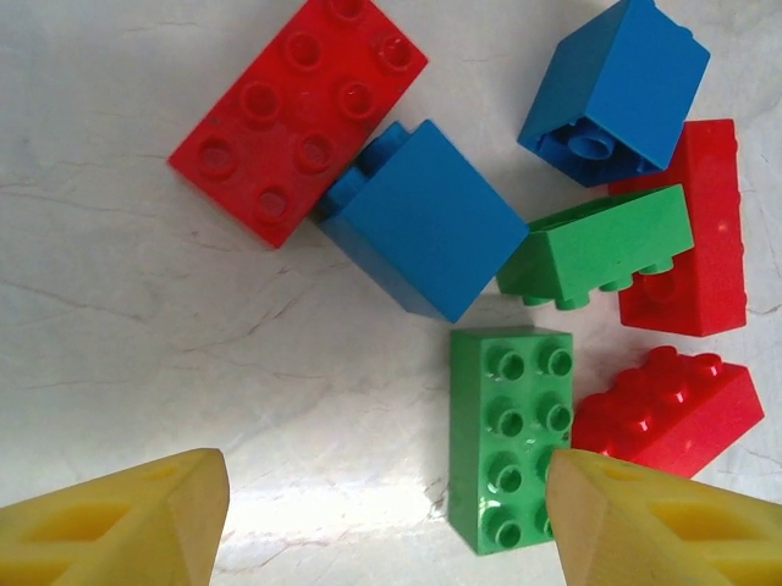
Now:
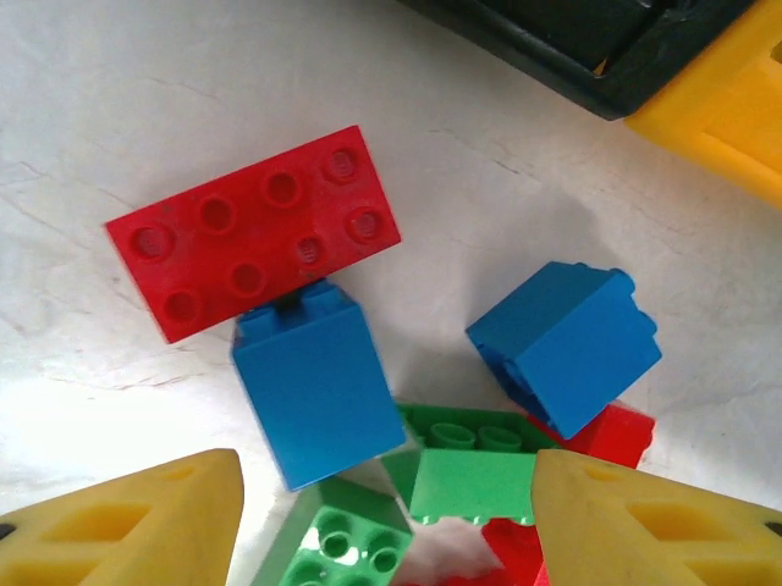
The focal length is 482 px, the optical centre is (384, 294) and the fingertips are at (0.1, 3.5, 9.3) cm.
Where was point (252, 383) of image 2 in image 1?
[374, 230]
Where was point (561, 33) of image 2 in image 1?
out of view
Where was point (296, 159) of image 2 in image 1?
[304, 19]
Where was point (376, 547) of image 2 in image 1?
[547, 357]
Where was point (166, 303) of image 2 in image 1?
[254, 211]
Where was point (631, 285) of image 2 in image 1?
[649, 0]
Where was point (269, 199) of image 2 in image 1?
[299, 66]
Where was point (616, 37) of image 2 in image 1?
out of view
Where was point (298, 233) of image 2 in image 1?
[339, 88]
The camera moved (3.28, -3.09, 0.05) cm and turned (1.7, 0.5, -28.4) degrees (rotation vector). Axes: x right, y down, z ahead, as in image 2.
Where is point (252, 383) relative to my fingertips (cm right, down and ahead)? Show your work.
Match in image 1: (374, 230)
Lens distortion: small
Corrected for the turn = (374, 230) rotated by (-1.7, -0.5, 28.4) degrees = (398, 246)
Disparity in x = 398 - 252 = 146 px
Pixels from centre = 398 - 384 = 14 px
Depth = (focal length * move right - pixels from centre * move ahead) / disparity = (482 * 3.28 - 14 * 0.05) / 146 = (1580.96 - 0.7) / 146 = 1580.26 / 146 = 10.8 cm
Right of the camera = (x - centre x) * depth / focal length = (252 - 384) * 10.8 / 482 = -3.0 cm
Down from the camera = (y - centre y) * depth / focal length = (383 - 294) * 10.8 / 482 = 2.0 cm
From the fingertips = (right, down, depth) - fingertips = (-3.0, 2.0, 10.8) - (0.1, 3.5, 9.3) = (-3.1, -1.5, 1.5) cm
If I closed now, would that point be between the fingertips? no
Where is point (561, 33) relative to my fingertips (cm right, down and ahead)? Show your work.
Match in image 1: out of view, so can't triangulate
Depth by eye: about 10.7 cm
Right of the camera = (x - centre x) * depth / focal length = (561 - 384) * 10.7 / 482 = 3.9 cm
Down from the camera = (y - centre y) * depth / focal length = (33 - 294) * 10.7 / 482 = -5.8 cm
From the fingertips = (right, down, depth) - fingertips = (3.9, -5.8, 10.7) - (0.1, 3.5, 9.3) = (3.8, -9.3, 1.4) cm
If I closed now, would that point be between the fingertips? no
